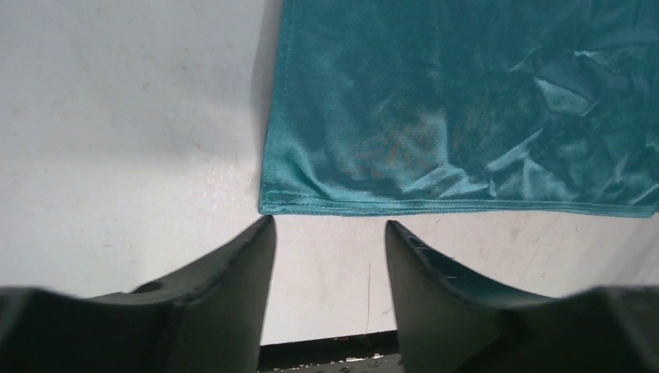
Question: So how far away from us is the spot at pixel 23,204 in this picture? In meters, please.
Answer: 0.147 meters

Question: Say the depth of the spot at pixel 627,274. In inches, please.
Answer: 17.3 inches

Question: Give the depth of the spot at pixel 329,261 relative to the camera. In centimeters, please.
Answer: 23.0 centimeters

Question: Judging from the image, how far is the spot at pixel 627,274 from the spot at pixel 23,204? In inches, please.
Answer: 24.2 inches

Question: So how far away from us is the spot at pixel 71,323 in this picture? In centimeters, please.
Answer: 3.9 centimeters

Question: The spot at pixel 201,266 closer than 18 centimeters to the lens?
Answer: yes

